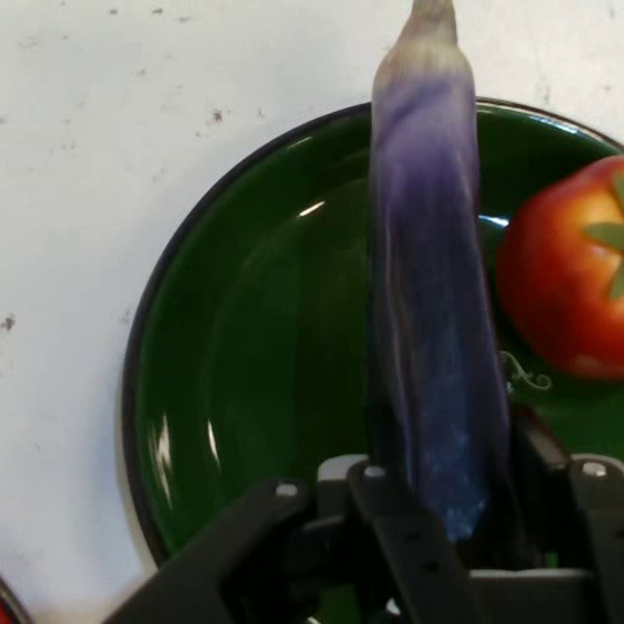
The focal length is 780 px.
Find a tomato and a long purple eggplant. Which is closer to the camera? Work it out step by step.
Tomato: at (610, 260), depth ≈ 24.7 cm
Long purple eggplant: at (433, 338), depth ≈ 17.0 cm
Comparison: 17.0 < 24.7
Answer: long purple eggplant
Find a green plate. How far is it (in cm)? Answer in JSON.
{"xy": [243, 384], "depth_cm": 27.8}
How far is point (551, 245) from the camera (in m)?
0.256
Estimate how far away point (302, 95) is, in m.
0.328
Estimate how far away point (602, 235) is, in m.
0.249
